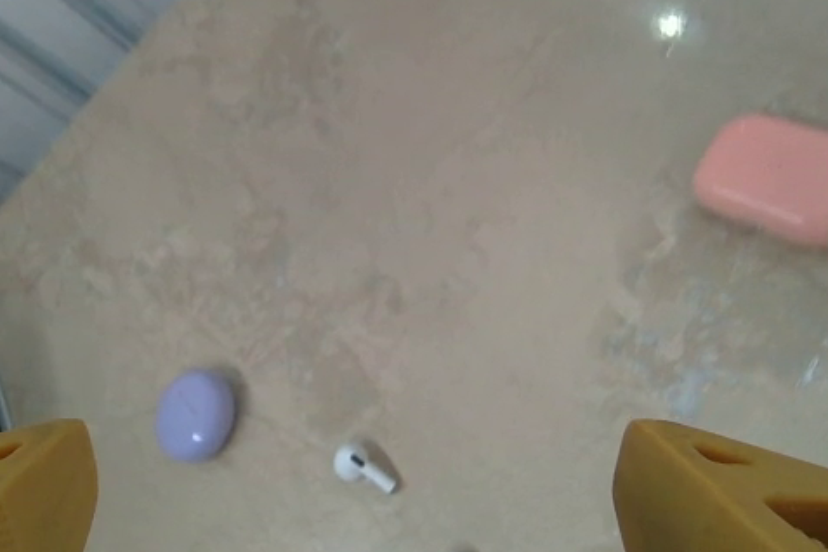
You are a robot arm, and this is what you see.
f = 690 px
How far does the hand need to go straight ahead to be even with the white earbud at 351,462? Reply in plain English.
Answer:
The fingertips would draw level with the white earbud at 351,462 after a forward move of 15.6 centimeters.
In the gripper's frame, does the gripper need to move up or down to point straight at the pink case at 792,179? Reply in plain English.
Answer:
In gripper coordinates, pointing straight at the pink case at 792,179 requires the gripper to move down.
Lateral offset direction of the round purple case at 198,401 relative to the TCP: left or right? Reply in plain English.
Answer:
To grasp the round purple case at 198,401, the jaws have to slide left.
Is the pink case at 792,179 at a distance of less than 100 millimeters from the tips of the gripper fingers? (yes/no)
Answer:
no
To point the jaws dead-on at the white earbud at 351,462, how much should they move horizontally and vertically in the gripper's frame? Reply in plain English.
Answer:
Aligning the claw with the white earbud at 351,462 in the tool frame takes 0.2 centimeters left and 17.1 centimeters down.
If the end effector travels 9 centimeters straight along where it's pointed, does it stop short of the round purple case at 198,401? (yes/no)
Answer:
yes
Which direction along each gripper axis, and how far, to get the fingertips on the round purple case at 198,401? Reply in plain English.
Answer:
The fingertips will meet the round purple case at 198,401 after a gripper-frame move of 8.5 centimeters left, 18.9 centimeters down and 21.3 centimeters forward.
